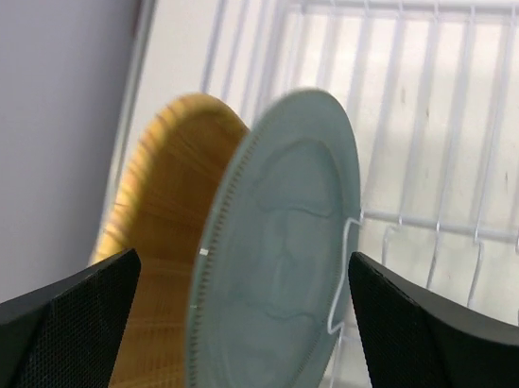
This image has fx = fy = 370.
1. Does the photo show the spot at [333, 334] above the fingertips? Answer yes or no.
no
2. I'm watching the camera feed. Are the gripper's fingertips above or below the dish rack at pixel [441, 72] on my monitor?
below
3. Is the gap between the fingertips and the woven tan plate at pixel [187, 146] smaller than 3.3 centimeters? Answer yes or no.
no
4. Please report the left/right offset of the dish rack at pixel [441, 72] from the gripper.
right: 17.0 centimeters
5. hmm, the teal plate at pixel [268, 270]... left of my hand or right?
right
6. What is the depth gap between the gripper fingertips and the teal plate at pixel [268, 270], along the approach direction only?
about 2.0 centimeters
